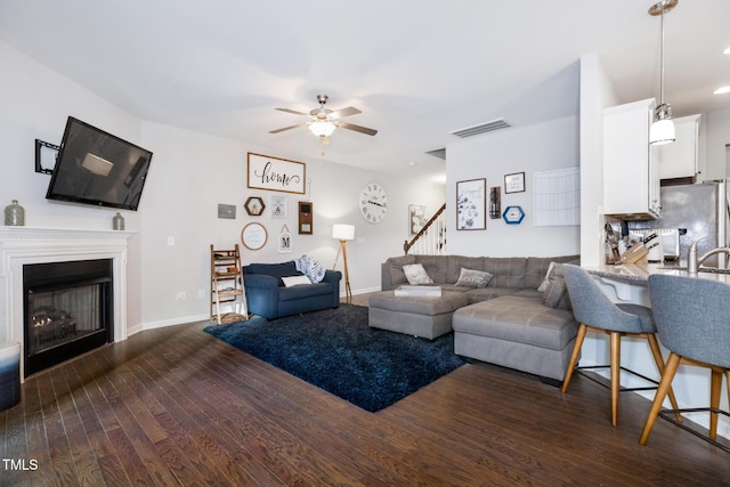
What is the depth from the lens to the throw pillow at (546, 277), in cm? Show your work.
Edges: (554, 261), (540, 292)
Actual size across the view ≈ 39.6 cm
Size in the image = √((554 − 540)² + (292 − 261)²) = 34 px
Focal length ≈ 330 px
Distance from the camera = focal length × actual size / size in the image = 330 × 39.6 / 34 = 384.4 cm
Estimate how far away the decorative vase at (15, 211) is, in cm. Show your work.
Edges: (14, 199), (14, 226)
Actual size across the view ≈ 21.0 cm
Size in the image = 226 − 199 = 27 px
Distance from the camera = focal length × actual size / size in the image = 330 × 21.0 / 27 = 256.7 cm
